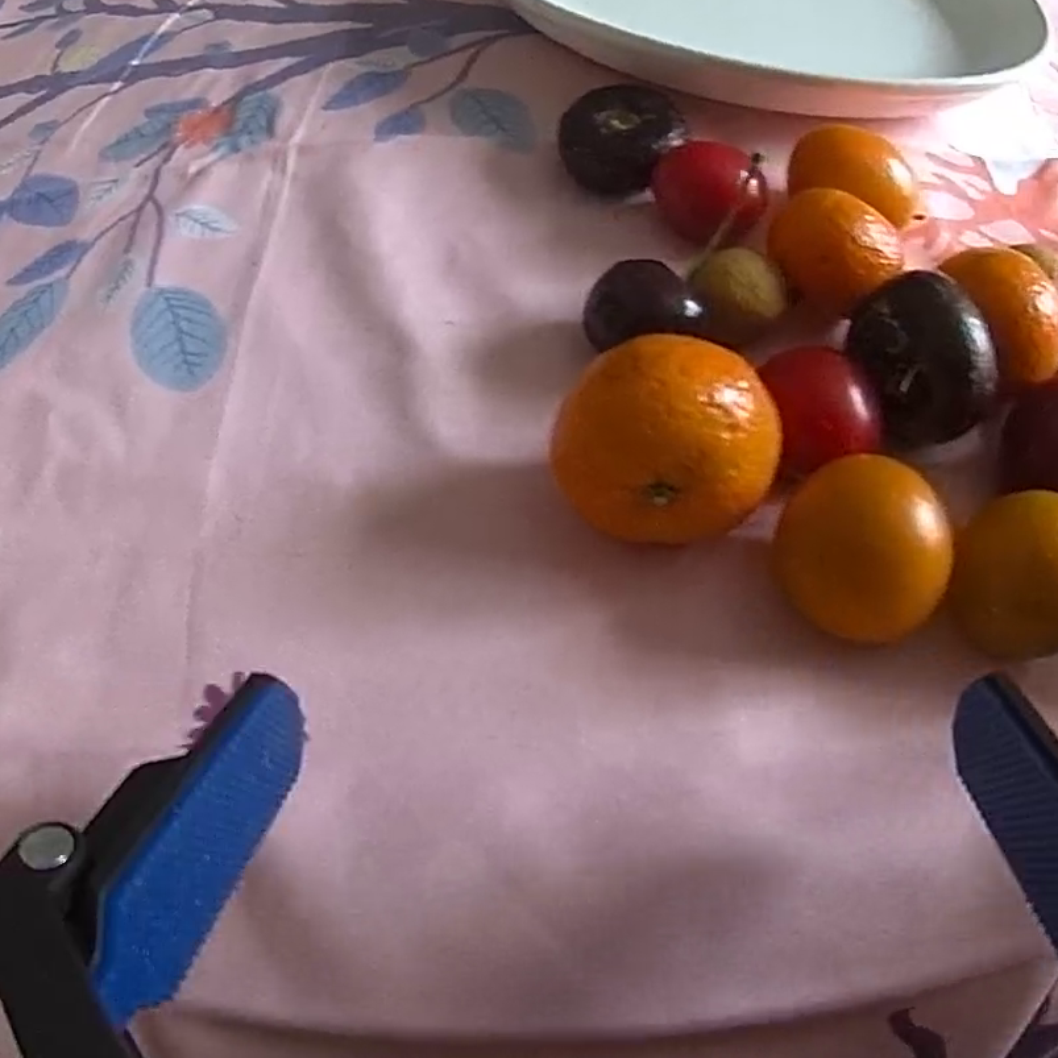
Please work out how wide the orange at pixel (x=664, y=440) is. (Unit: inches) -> About 1.7 inches.
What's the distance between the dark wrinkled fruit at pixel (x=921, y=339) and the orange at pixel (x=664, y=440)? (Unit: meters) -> About 0.066 meters.
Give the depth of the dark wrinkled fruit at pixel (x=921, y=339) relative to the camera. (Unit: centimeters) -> About 17.0 centimeters.
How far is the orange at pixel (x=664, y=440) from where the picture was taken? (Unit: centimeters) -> About 14.8 centimeters.
